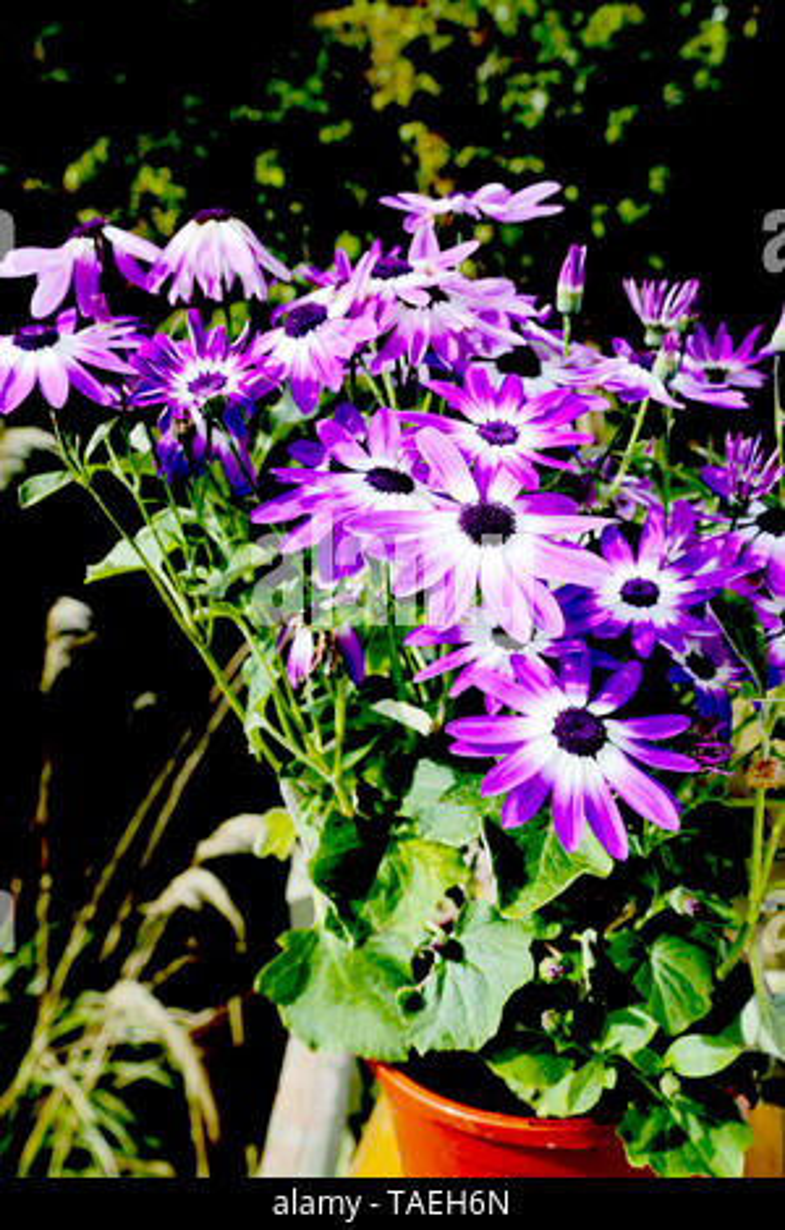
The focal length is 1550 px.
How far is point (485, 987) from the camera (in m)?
0.462
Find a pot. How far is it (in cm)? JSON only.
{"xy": [493, 1139], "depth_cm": 47.5}
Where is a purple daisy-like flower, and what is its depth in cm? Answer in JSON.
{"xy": [482, 545], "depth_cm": 39.4}
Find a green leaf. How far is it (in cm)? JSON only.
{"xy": [338, 995], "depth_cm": 48.5}
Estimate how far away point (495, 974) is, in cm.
46.1
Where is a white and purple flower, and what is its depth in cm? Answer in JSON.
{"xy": [574, 752], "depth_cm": 41.6}
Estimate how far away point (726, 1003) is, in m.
0.484
